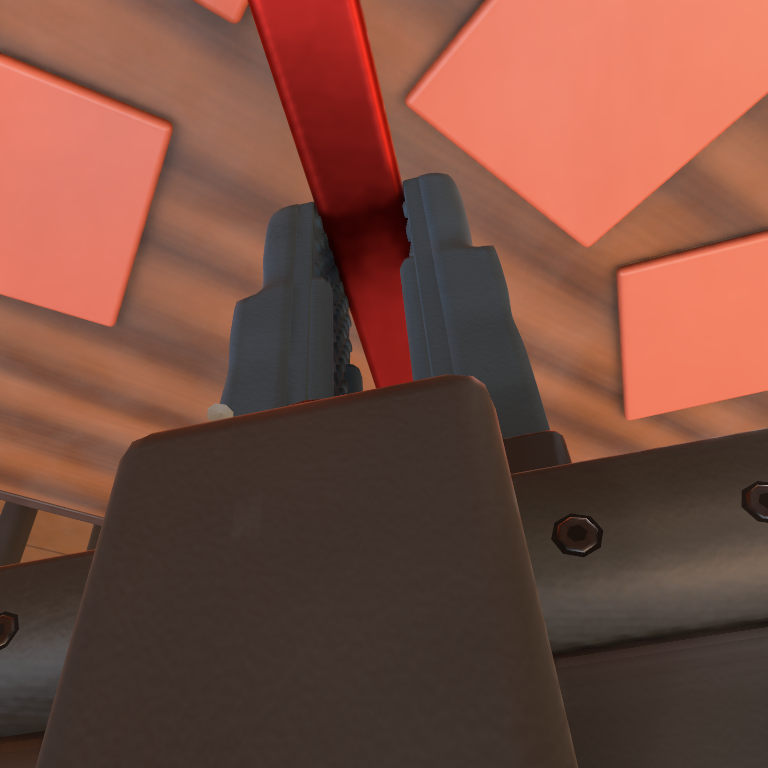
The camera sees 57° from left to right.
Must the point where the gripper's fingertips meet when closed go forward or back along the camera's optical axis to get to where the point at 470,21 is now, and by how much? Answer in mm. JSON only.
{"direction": "forward", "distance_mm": 96}

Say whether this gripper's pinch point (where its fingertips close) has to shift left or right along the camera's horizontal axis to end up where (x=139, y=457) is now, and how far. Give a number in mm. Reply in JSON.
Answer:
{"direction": "left", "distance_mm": 17}

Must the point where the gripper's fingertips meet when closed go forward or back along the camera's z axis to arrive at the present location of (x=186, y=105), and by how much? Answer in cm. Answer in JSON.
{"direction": "forward", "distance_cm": 11.5}

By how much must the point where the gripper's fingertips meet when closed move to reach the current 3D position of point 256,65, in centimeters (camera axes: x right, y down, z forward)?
(-4.5, -8.7, 10.6)

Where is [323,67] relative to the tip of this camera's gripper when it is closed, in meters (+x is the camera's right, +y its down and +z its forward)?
(-0.008, -0.025, -0.031)

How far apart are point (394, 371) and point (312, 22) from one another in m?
0.082

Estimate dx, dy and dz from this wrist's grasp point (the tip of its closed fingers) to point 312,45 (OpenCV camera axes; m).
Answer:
(-0.010, -0.027, -0.034)

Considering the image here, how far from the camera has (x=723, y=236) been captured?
327 millimetres

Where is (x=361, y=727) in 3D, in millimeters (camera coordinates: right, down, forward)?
(-1, 19, 39)

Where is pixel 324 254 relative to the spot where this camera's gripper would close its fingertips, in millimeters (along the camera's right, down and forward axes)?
(-10, 4, -10)

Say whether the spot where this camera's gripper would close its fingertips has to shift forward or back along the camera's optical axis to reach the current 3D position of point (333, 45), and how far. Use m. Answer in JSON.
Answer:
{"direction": "back", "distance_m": 0.034}

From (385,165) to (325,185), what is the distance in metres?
0.012

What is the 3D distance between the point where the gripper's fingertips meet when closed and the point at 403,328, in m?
0.022

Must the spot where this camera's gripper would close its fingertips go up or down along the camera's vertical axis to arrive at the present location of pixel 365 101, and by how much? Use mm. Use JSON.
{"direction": "up", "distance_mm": 21}

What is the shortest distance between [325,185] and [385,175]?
1.2 centimetres

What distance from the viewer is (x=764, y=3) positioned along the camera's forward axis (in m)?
0.251

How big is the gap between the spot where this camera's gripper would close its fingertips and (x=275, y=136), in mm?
149

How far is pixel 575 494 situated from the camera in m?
0.072

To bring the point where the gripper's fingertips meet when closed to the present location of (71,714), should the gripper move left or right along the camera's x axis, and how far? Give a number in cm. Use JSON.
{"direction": "left", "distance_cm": 1.7}

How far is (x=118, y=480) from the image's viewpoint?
2.23 inches
